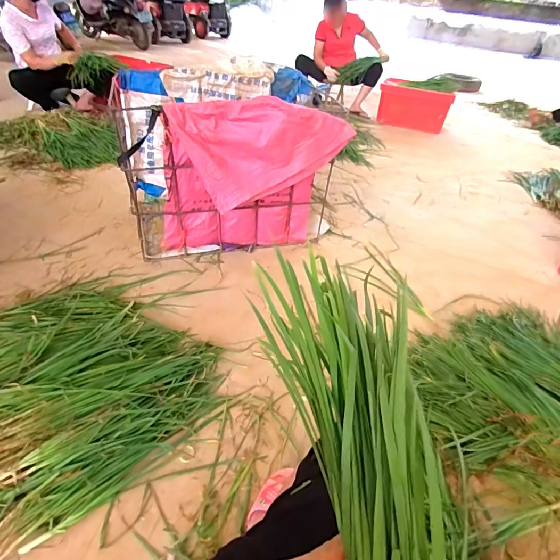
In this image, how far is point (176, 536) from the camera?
2.517ft

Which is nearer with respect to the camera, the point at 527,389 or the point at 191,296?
the point at 527,389

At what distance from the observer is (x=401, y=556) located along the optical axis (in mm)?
301

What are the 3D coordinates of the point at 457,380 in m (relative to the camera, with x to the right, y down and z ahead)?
(0.525, 0.298, 1.098)

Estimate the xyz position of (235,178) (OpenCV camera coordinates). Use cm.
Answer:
(-15.7, -35.6, 129.8)

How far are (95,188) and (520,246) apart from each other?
2.157 meters

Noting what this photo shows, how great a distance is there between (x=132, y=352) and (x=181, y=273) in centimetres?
47.0

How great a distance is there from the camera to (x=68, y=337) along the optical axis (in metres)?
1.035

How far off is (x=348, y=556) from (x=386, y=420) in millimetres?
114

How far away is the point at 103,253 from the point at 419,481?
1.455 meters

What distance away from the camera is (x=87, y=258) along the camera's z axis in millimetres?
1452

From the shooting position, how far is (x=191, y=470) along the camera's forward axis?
0.886 meters

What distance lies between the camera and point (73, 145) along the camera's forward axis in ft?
6.907

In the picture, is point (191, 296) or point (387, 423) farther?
point (191, 296)

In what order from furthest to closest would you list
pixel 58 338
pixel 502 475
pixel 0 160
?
pixel 0 160
pixel 58 338
pixel 502 475

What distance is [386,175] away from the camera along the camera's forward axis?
2.370 m

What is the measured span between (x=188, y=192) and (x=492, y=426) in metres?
1.210

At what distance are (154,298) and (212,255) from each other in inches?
12.50

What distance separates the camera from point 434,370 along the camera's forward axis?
1.141m

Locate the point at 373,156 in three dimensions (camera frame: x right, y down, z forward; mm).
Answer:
(669, -877, 2646)

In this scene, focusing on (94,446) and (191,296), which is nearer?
(94,446)

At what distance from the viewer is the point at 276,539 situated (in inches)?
17.58

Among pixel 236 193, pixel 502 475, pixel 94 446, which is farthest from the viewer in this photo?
pixel 236 193
